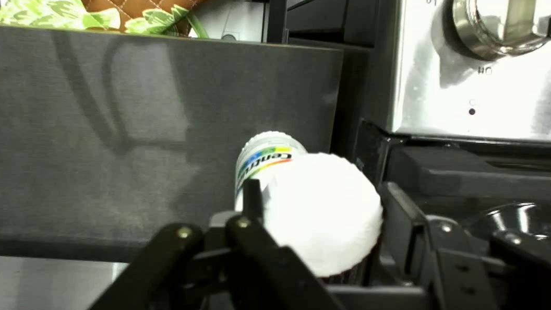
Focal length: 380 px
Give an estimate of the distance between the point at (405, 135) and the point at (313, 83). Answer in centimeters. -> Approx. 8.4 cm.
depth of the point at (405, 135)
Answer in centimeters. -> Approx. 20.8 cm.
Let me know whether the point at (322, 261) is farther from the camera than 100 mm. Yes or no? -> Yes.
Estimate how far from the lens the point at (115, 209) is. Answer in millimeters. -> Approx. 286 mm.
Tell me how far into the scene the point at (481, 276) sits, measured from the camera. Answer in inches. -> Approx. 3.8 in.
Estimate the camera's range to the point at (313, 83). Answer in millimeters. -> Approx. 269 mm.
